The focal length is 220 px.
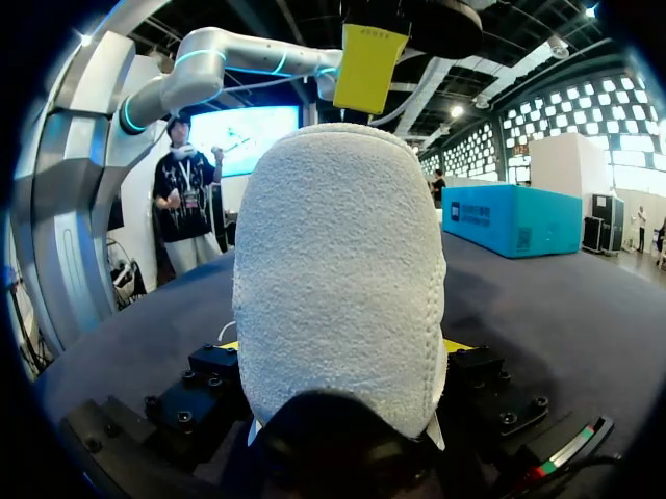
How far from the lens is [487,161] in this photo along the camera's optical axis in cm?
529.7

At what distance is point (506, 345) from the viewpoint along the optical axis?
13.0cm

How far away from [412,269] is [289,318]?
0.03 m

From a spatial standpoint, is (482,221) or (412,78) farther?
(412,78)

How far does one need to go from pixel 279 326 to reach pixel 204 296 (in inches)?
10.64

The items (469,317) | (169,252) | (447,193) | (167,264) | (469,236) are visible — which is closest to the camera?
(469,317)

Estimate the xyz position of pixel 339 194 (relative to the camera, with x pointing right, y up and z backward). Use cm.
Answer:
(-0.2, 1.5, -5.2)

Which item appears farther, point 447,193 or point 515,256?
point 447,193

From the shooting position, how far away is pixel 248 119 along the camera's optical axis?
1.53 meters

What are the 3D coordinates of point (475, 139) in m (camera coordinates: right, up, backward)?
(4.158, 3.781, -5.542)

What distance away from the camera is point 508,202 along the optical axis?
0.32m

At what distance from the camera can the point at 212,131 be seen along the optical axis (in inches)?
56.95

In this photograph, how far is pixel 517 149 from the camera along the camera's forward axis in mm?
4123

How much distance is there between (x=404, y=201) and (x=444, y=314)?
17.6 centimetres

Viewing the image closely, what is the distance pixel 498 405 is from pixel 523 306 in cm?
20.2

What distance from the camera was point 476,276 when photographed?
27.7 centimetres

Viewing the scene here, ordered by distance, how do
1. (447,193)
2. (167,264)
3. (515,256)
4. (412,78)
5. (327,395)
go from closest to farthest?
(327,395), (515,256), (447,193), (167,264), (412,78)

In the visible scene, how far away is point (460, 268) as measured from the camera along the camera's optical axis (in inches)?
12.36

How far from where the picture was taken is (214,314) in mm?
205

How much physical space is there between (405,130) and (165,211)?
23.523ft

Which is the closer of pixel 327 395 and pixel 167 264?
pixel 327 395

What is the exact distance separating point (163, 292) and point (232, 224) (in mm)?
3290

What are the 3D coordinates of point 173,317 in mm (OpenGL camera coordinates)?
(-205, -73, -190)
